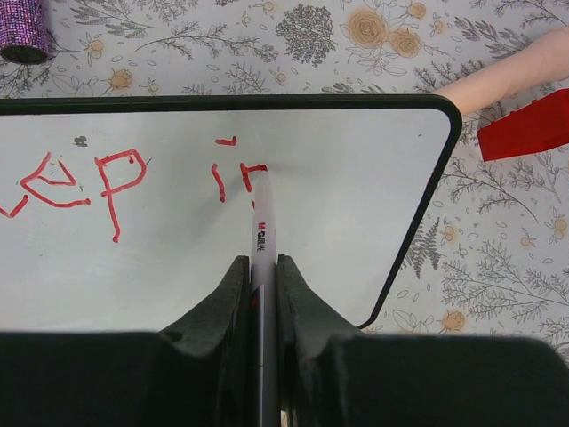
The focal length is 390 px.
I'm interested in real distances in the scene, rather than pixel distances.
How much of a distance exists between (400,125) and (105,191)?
15.0 centimetres

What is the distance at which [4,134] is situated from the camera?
16.1 cm

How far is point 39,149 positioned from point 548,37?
425 mm

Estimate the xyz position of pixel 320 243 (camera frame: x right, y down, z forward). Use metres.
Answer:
(0.022, 0.019, 0.241)

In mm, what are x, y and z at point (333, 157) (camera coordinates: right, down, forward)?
(25, -29, 197)

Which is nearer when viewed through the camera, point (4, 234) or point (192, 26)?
point (4, 234)

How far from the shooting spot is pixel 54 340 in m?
0.033

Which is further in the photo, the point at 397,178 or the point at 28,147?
the point at 397,178

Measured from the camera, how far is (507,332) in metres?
0.366

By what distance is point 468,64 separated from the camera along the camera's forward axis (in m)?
0.392

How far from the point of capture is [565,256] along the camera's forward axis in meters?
0.384

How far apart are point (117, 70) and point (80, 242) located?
7.73 inches

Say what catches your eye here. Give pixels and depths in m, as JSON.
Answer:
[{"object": "white marker", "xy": [262, 222], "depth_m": 0.160}]

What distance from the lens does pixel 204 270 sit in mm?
243

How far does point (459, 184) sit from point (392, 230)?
6.74 inches

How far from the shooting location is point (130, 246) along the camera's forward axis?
219 millimetres

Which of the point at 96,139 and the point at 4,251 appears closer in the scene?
the point at 96,139

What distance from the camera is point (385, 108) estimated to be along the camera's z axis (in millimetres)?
183
